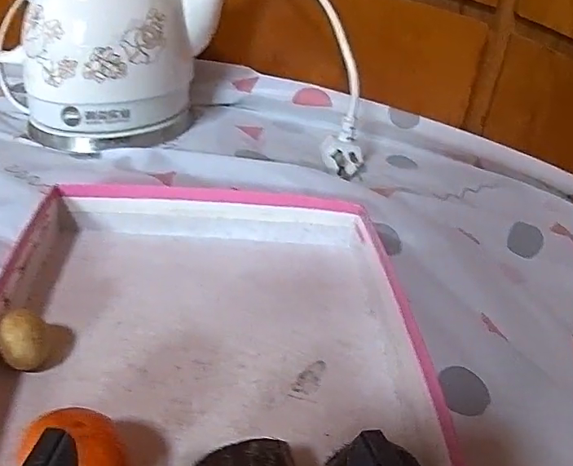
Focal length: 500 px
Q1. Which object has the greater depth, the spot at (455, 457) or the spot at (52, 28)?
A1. Probably the spot at (52, 28).

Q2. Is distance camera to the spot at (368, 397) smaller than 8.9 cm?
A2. Nope

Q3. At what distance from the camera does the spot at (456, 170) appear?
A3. 44.7 cm, roughly.

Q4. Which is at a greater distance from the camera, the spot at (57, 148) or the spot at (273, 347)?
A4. The spot at (57, 148) is more distant.

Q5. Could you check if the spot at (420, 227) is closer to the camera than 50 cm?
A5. Yep

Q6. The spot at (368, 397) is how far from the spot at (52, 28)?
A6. Roughly 33.1 cm in a straight line.

